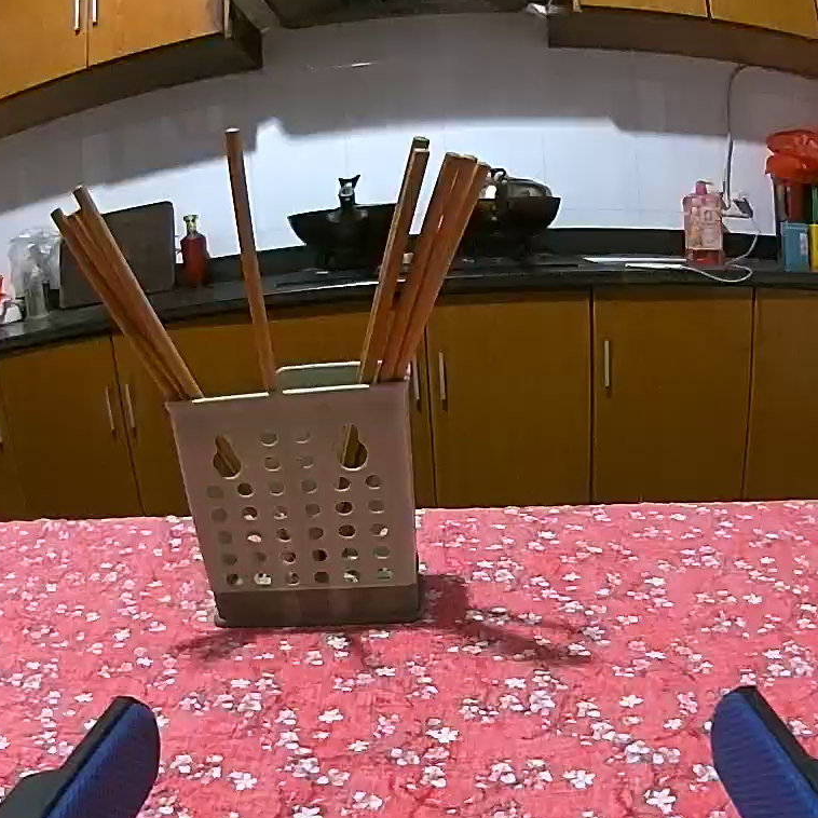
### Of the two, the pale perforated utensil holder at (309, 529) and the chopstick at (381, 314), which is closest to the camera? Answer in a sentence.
Of the pale perforated utensil holder at (309, 529) and the chopstick at (381, 314), the shallower in depth is the chopstick.

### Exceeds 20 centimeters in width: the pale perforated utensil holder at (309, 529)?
No

